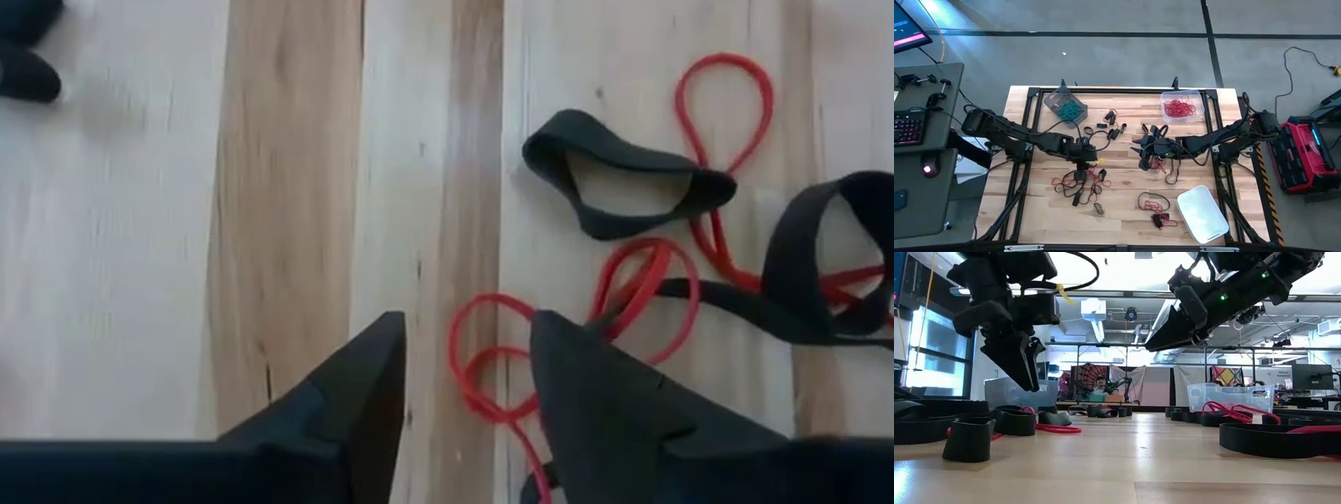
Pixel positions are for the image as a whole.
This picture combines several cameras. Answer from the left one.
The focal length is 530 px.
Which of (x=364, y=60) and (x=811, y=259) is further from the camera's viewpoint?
(x=364, y=60)

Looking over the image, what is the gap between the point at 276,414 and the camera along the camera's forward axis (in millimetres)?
63

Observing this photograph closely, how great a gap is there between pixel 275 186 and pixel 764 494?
0.143 metres

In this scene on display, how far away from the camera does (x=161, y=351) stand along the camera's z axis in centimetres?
15.1

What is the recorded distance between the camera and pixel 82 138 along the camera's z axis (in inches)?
6.16

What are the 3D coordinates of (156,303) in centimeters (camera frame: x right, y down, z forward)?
(-8.7, 1.5, 15.3)

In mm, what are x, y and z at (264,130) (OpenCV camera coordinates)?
(-57, -37, 159)

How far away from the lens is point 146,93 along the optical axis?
0.159 meters

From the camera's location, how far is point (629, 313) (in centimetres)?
13.6

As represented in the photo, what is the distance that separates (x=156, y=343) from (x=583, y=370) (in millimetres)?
129

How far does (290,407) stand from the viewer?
0.064 meters

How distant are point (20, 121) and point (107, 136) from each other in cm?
2.8

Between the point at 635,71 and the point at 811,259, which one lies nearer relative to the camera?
the point at 811,259

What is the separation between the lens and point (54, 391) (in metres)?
0.149

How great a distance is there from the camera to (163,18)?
16.1 centimetres

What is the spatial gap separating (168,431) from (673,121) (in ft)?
0.585
